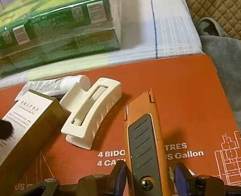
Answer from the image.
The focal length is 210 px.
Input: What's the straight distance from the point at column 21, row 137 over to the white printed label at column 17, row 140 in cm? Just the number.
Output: 0.6
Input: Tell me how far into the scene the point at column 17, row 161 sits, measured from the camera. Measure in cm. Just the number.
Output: 22.1
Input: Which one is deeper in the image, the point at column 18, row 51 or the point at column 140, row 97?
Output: point at column 18, row 51
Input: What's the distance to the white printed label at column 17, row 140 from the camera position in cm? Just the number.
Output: 22.0
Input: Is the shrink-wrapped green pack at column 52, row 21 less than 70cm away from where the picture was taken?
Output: yes
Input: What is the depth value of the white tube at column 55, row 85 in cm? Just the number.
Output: 29.4
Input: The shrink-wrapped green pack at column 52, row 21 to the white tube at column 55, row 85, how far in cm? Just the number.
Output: 10.2
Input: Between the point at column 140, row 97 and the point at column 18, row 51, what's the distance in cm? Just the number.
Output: 28.0
